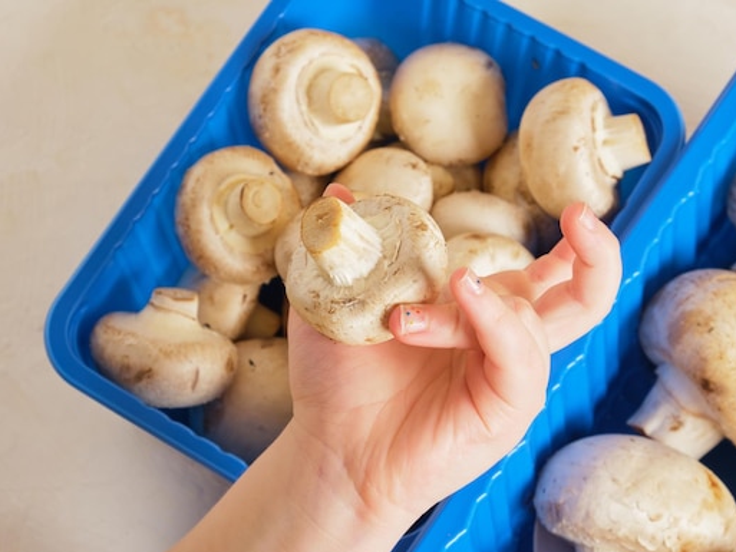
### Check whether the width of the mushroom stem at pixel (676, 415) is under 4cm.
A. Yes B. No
A.

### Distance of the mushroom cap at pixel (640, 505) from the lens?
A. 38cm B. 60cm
A.

